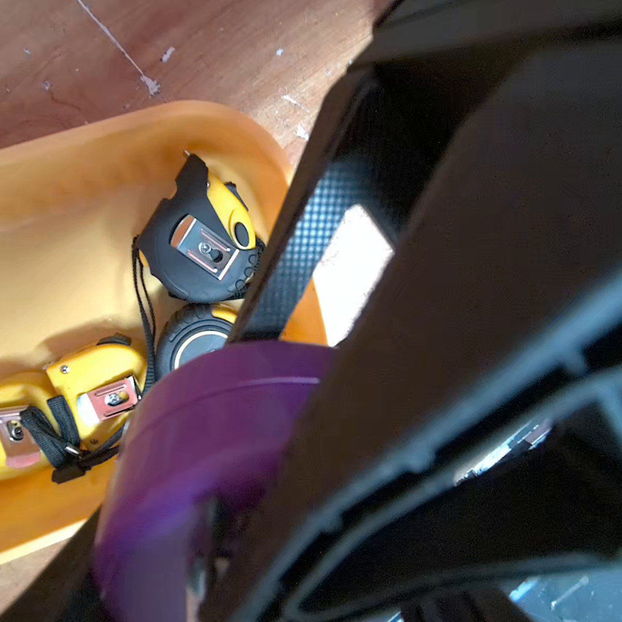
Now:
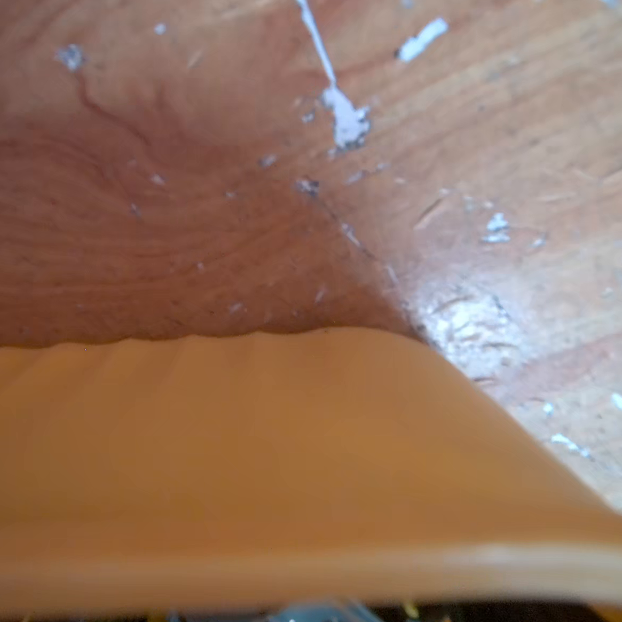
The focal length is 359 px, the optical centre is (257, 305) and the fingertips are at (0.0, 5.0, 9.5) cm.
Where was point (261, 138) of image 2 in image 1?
[122, 98]
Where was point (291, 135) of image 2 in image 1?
[133, 95]
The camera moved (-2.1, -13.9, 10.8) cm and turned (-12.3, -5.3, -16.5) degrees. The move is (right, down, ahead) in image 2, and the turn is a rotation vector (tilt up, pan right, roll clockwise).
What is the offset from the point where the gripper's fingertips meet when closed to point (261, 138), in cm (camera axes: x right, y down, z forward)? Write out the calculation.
Match in image 1: (122, 98)
Lens distortion: small, but non-square pixels can throw off triangulation
Estimated depth ≈ 7.9 cm
Right of the camera ≈ 0.1 cm
Down from the camera ≈ -3.5 cm
From the fingertips = (right, down, depth) - fingertips = (0.1, -3.5, 7.9) - (0.0, 5.0, 9.5) = (0.1, -8.5, -1.6) cm
Is that point where the fingertips would close? no
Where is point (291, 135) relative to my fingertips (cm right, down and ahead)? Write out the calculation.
Match in image 1: (133, 95)
Lens distortion: small, but non-square pixels can throw off triangulation
Estimated depth ≈ 7.9 cm
Right of the camera ≈ 0.8 cm
Down from the camera ≈ -3.5 cm
From the fingertips = (right, down, depth) - fingertips = (0.8, -3.5, 7.9) - (0.0, 5.0, 9.5) = (0.8, -8.5, -1.6) cm
Is that point where the fingertips would close? no
